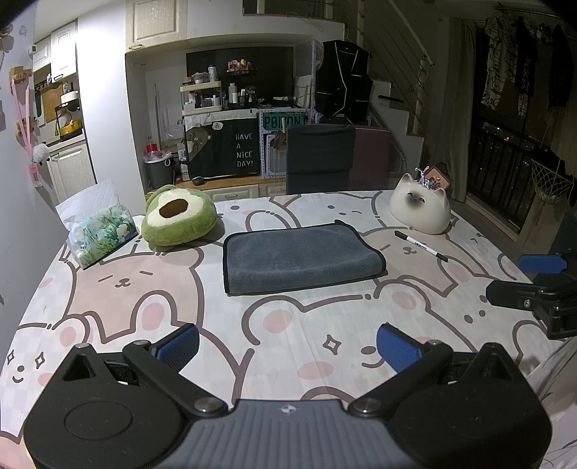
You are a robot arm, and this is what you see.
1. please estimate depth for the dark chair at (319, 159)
1.308 m.
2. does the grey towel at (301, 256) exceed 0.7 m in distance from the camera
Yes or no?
No.
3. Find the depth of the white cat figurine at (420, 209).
0.594 m.
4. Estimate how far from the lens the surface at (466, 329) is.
0.383 m.
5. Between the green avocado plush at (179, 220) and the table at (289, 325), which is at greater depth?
The green avocado plush.
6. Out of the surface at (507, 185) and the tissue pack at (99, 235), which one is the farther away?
The surface at (507, 185).
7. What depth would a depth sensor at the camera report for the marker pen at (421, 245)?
0.571 m.
